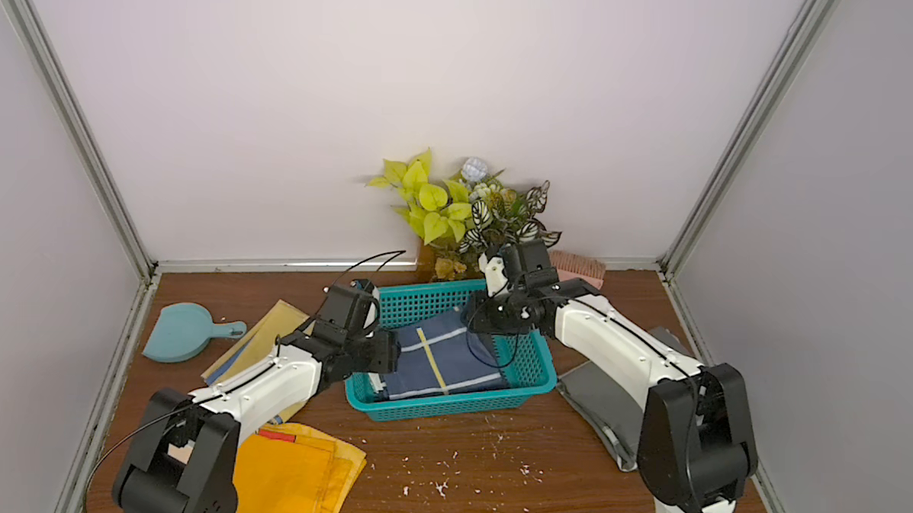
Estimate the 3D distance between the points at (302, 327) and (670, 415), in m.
0.453
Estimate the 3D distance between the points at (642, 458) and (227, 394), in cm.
42.9
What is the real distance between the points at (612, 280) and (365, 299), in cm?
68.7
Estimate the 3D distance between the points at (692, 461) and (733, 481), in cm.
6.0
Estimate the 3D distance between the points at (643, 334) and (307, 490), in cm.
56.1
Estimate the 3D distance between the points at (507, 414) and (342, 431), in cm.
29.9
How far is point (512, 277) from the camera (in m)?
0.794
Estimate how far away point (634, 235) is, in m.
1.190
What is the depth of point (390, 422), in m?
0.983
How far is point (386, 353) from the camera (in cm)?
85.3
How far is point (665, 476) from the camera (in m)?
0.538
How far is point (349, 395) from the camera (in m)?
0.903
